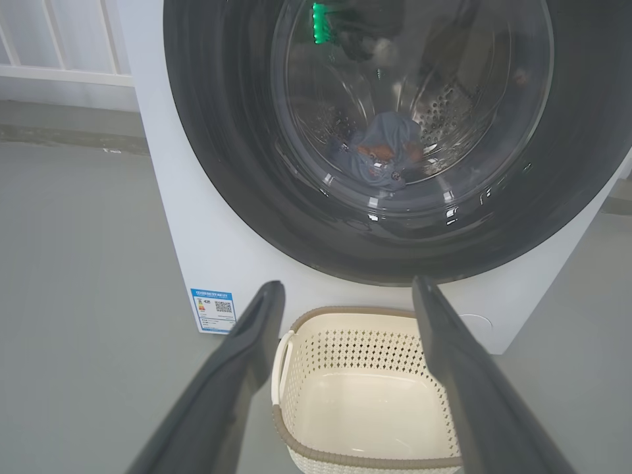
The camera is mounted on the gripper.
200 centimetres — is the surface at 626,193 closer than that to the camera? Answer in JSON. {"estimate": true}
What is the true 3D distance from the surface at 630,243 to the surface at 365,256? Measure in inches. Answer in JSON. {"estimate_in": 43}
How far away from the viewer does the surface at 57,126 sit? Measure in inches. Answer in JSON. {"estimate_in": 44}
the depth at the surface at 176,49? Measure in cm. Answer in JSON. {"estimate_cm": 30}
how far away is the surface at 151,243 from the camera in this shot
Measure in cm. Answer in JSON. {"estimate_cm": 82}
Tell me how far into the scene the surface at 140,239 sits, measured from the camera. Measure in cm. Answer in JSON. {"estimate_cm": 82}
